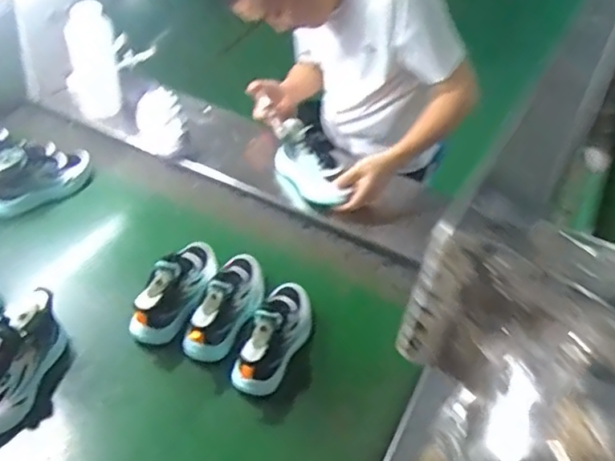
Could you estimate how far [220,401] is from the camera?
0.932 m

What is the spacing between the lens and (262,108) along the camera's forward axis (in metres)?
1.352

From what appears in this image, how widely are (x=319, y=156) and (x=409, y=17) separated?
32.1 centimetres

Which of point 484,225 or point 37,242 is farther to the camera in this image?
point 37,242

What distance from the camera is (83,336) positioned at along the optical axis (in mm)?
1009

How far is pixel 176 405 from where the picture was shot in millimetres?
925

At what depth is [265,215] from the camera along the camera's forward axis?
1.284 m

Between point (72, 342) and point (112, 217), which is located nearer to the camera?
point (72, 342)

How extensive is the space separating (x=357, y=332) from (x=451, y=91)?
511 mm

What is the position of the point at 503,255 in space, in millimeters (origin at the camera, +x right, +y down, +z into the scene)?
(90, 12, 280)

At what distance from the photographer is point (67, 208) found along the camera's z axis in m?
1.233

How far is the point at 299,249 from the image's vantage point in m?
1.263

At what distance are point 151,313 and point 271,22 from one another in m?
0.629

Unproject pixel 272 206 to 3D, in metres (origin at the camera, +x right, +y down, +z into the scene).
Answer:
(-0.074, -0.050, 1.286)

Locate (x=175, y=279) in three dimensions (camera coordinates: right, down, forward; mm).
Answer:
(-218, 81, 1004)

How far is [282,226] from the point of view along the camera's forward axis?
1.279 m

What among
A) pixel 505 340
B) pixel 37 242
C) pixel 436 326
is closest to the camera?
pixel 505 340

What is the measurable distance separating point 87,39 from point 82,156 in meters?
0.266

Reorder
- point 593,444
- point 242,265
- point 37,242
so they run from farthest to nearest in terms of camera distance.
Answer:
point 37,242 → point 242,265 → point 593,444

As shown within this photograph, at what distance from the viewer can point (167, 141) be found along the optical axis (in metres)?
1.309

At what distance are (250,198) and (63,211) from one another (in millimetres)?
376

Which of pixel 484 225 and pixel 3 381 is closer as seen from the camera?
pixel 484 225

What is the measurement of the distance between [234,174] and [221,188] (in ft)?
0.320
